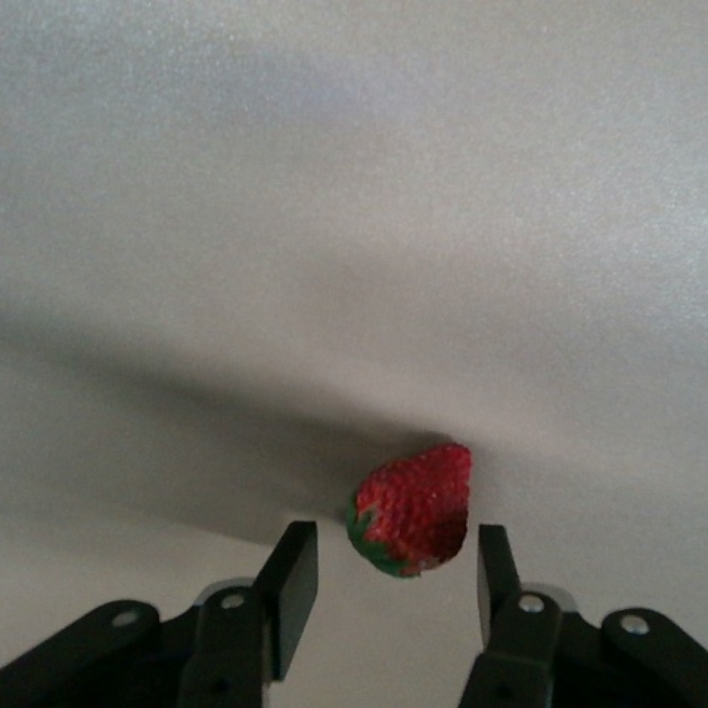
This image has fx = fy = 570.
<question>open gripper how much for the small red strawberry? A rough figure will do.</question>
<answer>about 0.03 meters</answer>
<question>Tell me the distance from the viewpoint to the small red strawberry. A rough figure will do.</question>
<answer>about 0.15 meters</answer>
